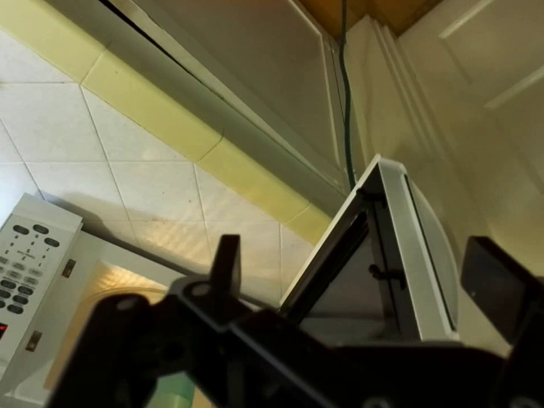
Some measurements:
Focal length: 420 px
Estimate the distance between the camera and the surface at [91, 238]. [centimetres] -> Maybe 58.9 centimetres.
Say which is more distant from the camera: the surface at [493, 214] or the surface at [525, 81]. -> The surface at [525, 81], by depth.
What's the distance from my viewpoint to the surface at [420, 40] (centimetres)? -> That's 123.3 centimetres.
How far are the surface at [420, 40] and the surface at [91, 238] from each other (centimetres)? -> ~108.8 centimetres
Give the depth of the surface at [474, 135] relative to the camera. [centimetres] -> Roughly 85.2 centimetres from the viewpoint.
